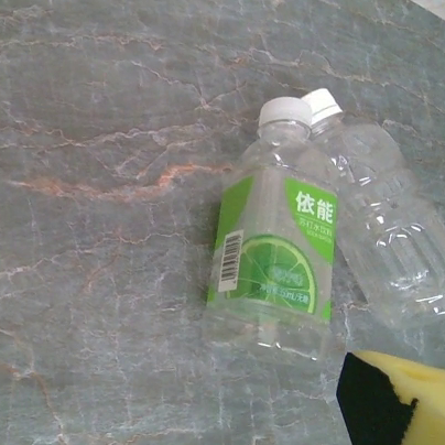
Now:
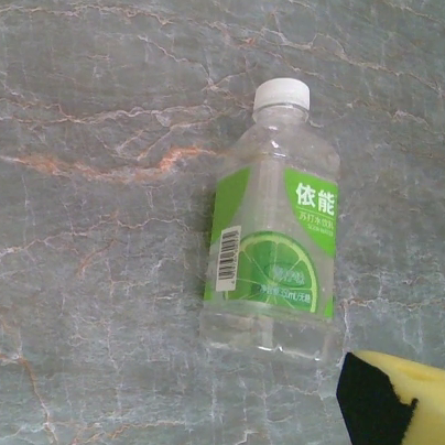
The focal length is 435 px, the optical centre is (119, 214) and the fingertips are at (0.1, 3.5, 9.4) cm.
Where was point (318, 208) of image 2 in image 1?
[317, 216]
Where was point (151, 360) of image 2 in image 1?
[158, 370]
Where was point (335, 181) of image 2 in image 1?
[334, 191]
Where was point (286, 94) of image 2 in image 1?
[289, 111]
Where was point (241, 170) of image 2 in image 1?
[245, 179]
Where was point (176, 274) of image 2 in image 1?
[179, 286]
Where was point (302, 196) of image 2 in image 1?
[301, 204]
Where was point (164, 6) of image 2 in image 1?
[155, 32]
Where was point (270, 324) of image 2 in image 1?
[272, 327]
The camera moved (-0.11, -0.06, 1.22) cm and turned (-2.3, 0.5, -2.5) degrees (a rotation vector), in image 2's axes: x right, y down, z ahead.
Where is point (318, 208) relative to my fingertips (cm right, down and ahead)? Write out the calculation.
Match in image 1: (317, 216)
Lens distortion: small, but there's too little parallax to triangulate reliably
Depth ≈ 22.4 cm
Right of the camera ≈ 10.4 cm
Down from the camera ≈ -0.3 cm
Offset = (right, down, depth) − fingertips = (10.4, -0.3, 22.4) − (0.1, 3.5, 9.4) = (10.3, -3.8, 13.0) cm
Is that point where the fingertips would close? no
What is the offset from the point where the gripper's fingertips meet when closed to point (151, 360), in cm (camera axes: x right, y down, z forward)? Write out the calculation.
Match in image 1: (158, 370)
Lens distortion: small
Without the rotation = (158, 370) rotated by (2.3, -0.5, 2.5) degrees = (147, 352)
Shift in y = 352 − 360 = -8 px, too small to triangulate
Depth ≈ 23.7 cm
Right of the camera = (x − centre x) × depth ÷ focal length = (151 − 119) × 23.7 ÷ 435 = 1.7 cm
Down from the camera = (y − centre y) × depth ÷ focal length = (360 − 214) × 23.7 ÷ 435 = 8.0 cm
Offset = (right, down, depth) − fingertips = (1.7, 8.0, 23.7) − (0.1, 3.5, 9.4) = (1.6, 4.5, 14.3) cm
Is that point where the fingertips would close? no
